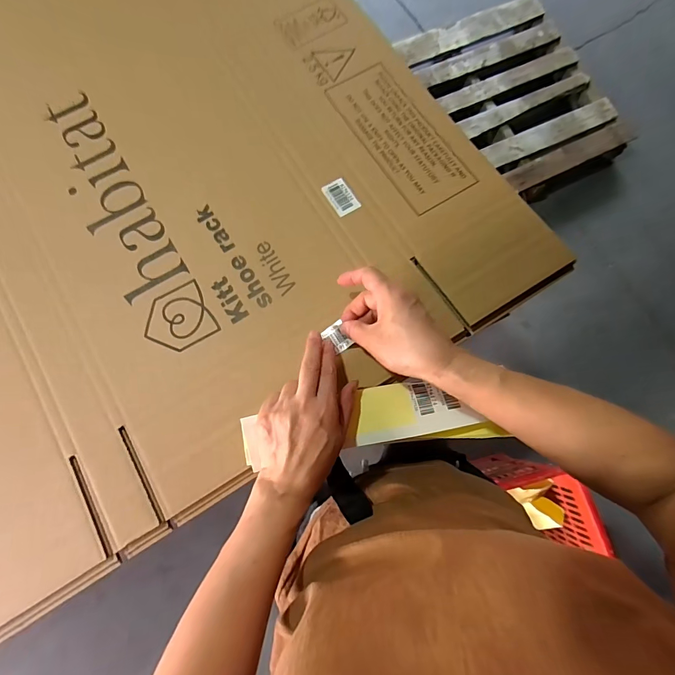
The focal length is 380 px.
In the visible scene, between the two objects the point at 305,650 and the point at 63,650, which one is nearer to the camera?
the point at 305,650

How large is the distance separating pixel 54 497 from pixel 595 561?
18.06 inches

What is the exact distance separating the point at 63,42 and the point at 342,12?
377mm

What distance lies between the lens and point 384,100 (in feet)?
1.613

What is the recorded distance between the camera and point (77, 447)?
0.389m

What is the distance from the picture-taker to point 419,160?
1.543 ft

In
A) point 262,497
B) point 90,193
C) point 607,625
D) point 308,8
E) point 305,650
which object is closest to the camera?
point 607,625

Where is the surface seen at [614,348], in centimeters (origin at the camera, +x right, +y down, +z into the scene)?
(92.5, 3.6, 126.7)

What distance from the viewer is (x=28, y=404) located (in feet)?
1.305

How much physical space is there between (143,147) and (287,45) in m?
0.235

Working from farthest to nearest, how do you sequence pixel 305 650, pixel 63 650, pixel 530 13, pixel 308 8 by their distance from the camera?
pixel 530 13 → pixel 63 650 → pixel 308 8 → pixel 305 650

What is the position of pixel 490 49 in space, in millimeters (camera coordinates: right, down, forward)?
(546, -1029, 1356)

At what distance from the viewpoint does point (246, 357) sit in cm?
41.8

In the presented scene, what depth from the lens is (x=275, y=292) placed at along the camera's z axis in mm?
433

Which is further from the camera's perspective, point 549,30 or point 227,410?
point 549,30

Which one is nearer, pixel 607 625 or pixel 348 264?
pixel 607 625

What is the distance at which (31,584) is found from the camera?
0.357m

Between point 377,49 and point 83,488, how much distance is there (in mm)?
635

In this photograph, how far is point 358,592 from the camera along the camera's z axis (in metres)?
0.255

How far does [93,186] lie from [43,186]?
0.057m

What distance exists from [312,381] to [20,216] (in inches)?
15.90

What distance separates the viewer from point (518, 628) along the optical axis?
19.3 cm

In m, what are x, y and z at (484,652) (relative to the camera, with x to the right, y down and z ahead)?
(0.074, 0.158, 0.190)
